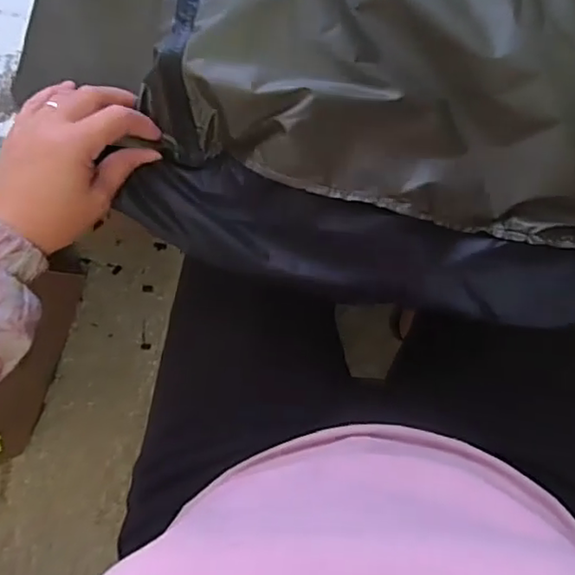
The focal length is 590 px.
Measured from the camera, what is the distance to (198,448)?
581mm

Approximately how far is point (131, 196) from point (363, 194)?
0.173 m

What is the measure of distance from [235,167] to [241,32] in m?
0.099

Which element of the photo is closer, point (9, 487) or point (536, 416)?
point (536, 416)

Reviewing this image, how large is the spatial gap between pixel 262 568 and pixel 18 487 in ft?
3.687

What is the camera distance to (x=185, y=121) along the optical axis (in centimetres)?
43.2

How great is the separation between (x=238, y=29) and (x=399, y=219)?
0.176 metres

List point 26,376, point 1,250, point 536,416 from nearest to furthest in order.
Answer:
point 1,250
point 536,416
point 26,376

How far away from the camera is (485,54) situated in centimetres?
36.9

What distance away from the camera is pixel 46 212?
15.32 inches

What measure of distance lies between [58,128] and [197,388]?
0.287 metres

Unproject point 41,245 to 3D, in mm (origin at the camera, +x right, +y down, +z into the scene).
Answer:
(-152, -31, 399)

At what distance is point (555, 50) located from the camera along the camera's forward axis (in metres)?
0.366

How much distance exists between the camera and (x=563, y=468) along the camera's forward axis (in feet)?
1.809

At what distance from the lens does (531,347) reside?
0.561 meters

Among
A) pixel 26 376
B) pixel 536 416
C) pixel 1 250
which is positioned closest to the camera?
pixel 1 250

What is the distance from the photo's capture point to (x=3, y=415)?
47.95 inches

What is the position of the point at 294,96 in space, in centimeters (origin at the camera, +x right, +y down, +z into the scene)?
(0.7, -13.3, 39.1)

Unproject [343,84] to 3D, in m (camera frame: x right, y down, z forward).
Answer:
(0.040, -0.144, 0.392)

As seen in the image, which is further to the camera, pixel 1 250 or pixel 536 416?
pixel 536 416

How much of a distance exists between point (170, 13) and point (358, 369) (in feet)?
1.190

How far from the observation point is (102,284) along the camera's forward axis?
123.9 centimetres
